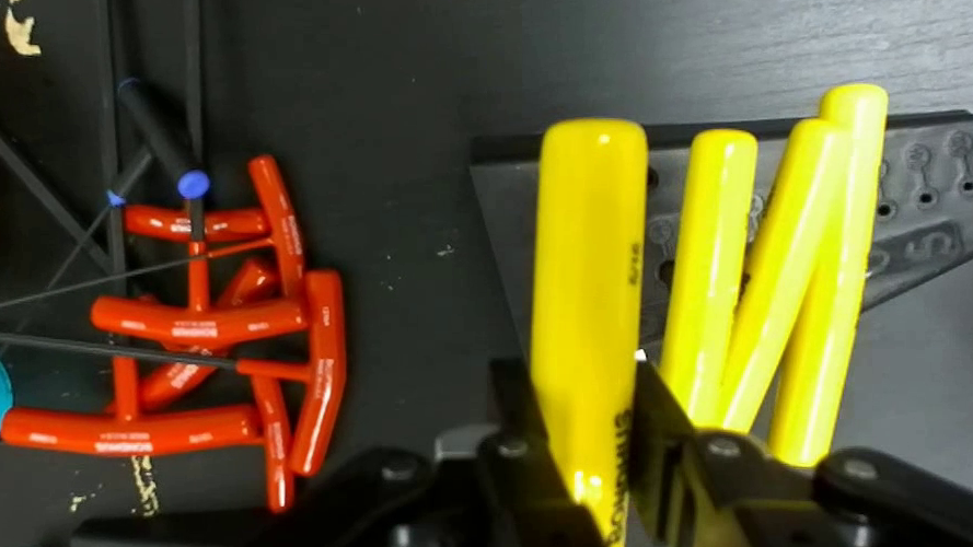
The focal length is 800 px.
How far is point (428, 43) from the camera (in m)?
0.360
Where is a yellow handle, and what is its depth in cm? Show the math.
Position in the image: (594, 162)
Endpoints: (532, 339), (636, 344)
Apparent size = √((636 − 532)² + (344 − 339)²) = 104 px
Physical size ≈ 1.9 cm
Depth = focal length × physical size ÷ apparent size = 800 × 1.9 ÷ 104 = 14.6 cm
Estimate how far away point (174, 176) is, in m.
0.355
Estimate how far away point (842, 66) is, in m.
0.324
